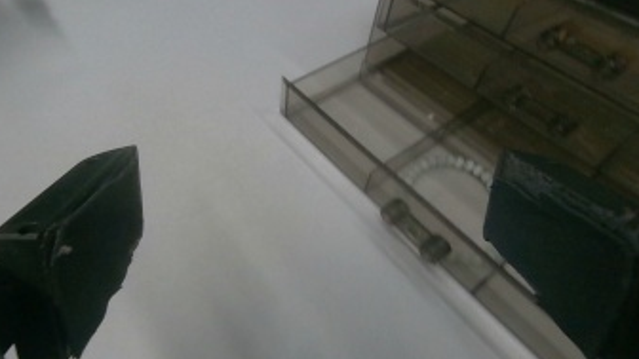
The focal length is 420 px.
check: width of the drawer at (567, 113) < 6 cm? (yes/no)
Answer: Yes.
